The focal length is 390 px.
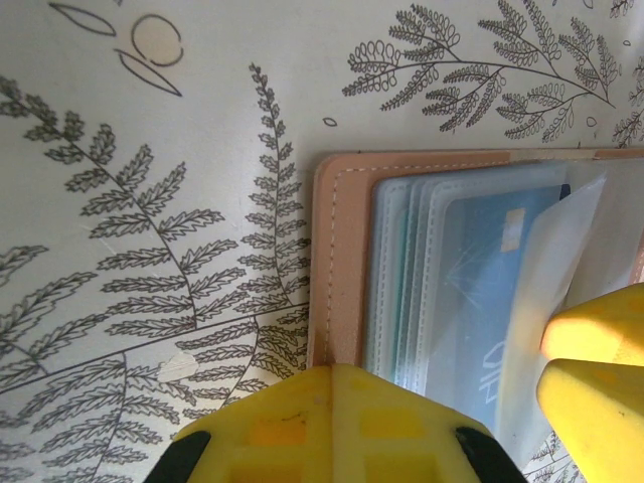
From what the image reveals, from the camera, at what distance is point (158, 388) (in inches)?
2.97

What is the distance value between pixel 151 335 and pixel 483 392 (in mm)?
97

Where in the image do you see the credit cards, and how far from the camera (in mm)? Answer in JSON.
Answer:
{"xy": [483, 302], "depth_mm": 105}

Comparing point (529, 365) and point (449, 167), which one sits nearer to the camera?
point (449, 167)

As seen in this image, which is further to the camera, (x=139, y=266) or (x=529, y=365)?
(x=529, y=365)

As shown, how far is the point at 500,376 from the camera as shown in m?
0.121

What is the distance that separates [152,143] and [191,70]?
1.3 centimetres

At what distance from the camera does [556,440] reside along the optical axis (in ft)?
0.620

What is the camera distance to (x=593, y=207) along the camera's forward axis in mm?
129

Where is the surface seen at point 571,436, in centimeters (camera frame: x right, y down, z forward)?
(6.4, 5.1, 10.1)

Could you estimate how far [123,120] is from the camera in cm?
6.1

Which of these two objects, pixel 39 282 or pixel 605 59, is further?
pixel 605 59

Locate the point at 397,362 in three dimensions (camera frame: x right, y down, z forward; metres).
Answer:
(0.018, 0.030, 0.096)

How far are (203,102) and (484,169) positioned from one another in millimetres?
70

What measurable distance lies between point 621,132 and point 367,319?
124mm

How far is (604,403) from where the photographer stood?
0.298 feet

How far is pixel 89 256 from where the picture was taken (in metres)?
0.063

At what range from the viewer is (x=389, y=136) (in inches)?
3.46
